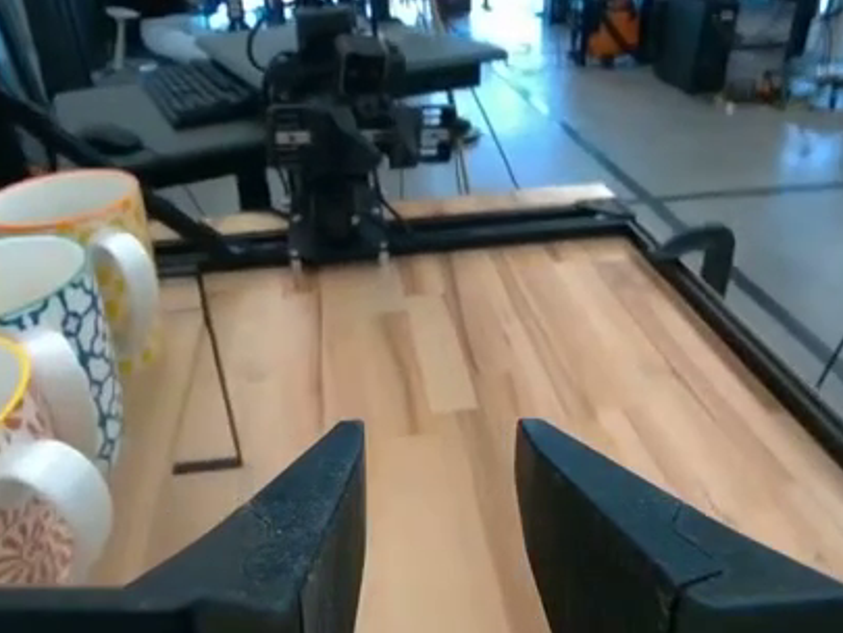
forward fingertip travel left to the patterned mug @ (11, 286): 187 millimeters.
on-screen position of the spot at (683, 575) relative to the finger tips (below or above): Below.
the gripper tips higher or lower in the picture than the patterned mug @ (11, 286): Lower.
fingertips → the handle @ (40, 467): 149 millimeters.
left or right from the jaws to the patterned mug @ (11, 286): Left.
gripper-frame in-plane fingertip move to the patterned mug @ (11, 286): Left: 174 millimeters; down: 29 millimeters.
